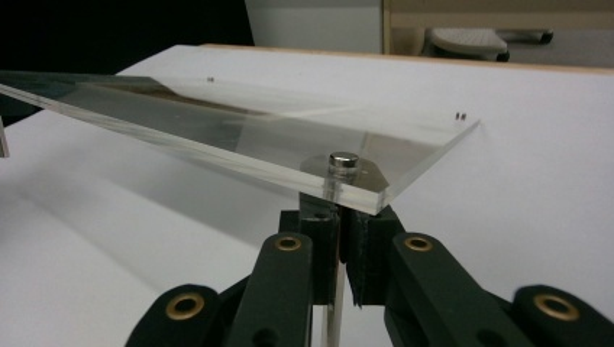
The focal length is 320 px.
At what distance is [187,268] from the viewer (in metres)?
0.20

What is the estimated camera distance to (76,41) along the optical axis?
2.971ft

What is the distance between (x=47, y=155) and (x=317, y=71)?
326 mm

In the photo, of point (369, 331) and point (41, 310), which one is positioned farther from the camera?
point (41, 310)

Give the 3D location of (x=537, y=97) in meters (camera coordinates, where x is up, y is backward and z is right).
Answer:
(0.067, -0.278, 0.206)

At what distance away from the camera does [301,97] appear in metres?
0.35

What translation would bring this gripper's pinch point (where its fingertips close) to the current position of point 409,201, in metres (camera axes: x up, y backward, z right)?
(-0.013, -0.099, 0.060)

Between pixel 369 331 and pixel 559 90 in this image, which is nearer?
pixel 369 331

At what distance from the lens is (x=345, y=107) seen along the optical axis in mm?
317

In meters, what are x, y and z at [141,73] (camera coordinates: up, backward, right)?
(0.163, -0.509, -0.269)

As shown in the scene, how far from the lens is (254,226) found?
0.712 ft

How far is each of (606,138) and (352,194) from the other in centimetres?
25.6

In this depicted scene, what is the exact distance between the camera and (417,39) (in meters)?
1.67

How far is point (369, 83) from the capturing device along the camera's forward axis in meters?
0.35

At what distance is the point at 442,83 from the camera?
0.33 meters

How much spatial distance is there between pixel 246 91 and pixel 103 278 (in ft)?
0.81

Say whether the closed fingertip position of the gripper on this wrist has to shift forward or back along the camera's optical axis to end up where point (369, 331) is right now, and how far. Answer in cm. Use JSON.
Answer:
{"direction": "forward", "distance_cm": 4.1}

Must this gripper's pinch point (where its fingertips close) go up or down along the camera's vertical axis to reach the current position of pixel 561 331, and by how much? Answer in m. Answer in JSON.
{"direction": "down", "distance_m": 0.018}

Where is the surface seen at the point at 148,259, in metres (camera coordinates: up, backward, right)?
(-0.058, -0.210, -0.106)

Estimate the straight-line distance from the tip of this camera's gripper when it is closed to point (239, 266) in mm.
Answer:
108

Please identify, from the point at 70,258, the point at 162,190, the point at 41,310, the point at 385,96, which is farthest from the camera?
the point at 385,96

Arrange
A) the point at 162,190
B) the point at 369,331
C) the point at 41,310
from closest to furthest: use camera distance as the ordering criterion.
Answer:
the point at 369,331 → the point at 41,310 → the point at 162,190

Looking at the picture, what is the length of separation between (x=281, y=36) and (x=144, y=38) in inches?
26.35

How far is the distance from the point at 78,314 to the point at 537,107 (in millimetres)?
370

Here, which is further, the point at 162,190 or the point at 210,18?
the point at 210,18

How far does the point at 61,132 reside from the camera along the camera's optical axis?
0.39 metres

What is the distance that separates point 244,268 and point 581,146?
24.9 cm
